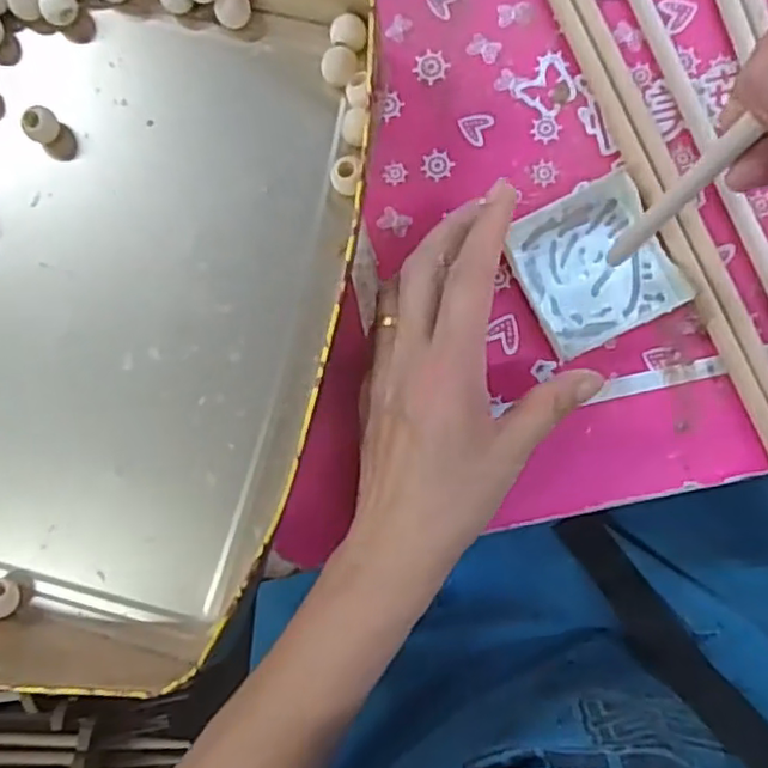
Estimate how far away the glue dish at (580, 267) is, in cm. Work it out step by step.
Edge pixels: (560, 197), (632, 331)
Real size ≈ 7.9 cm
Apparent size = √((632 − 560)² + (331 − 197)²) = 152 px
Focal length ≈ 760 px
Distance from the camera = focal length × real size / apparent size = 760 × 7.9 / 152 = 39.5 cm
